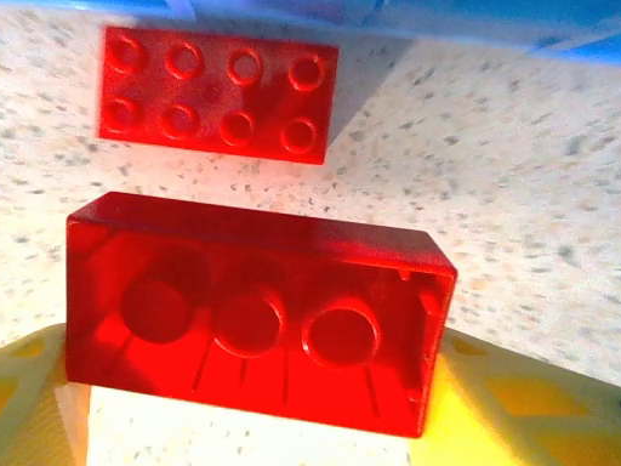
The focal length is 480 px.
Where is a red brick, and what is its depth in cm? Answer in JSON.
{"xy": [252, 310], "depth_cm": 7.7}
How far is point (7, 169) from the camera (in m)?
0.156
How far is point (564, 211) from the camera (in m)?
0.140
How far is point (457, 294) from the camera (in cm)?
14.7
